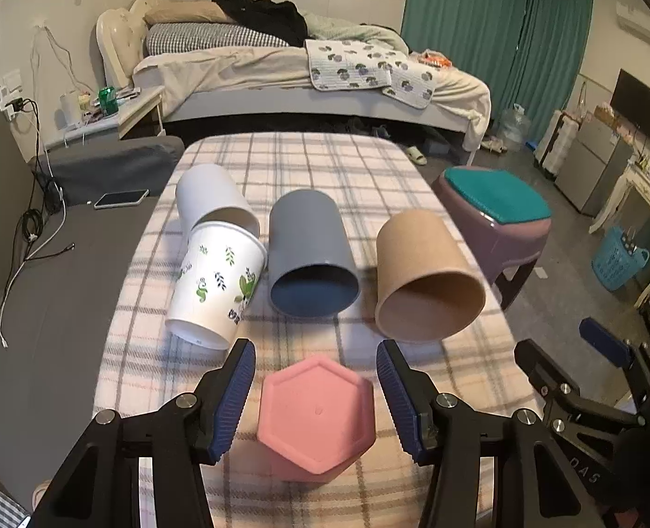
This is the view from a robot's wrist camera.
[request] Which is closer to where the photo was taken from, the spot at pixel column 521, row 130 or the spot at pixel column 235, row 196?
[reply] That's the spot at pixel column 235, row 196.
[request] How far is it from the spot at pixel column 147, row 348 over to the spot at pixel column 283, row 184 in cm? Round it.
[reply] About 26 centimetres apart.
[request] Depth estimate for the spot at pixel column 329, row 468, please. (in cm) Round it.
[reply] Roughly 9 centimetres from the viewpoint.
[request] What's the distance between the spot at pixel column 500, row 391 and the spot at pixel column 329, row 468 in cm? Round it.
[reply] approx 20 centimetres
